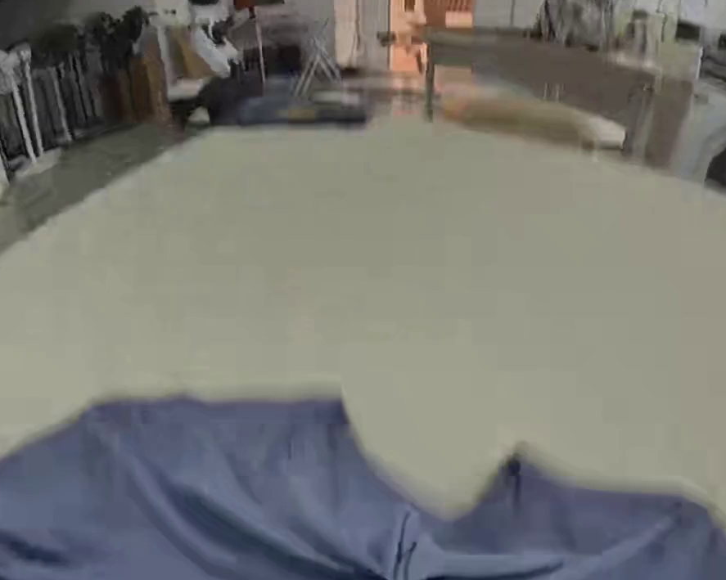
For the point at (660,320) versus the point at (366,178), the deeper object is the point at (366,178).
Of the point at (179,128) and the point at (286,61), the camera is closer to the point at (179,128).
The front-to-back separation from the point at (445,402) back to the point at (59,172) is 272.4 centimeters.
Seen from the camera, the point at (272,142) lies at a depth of 78.4 centimeters.
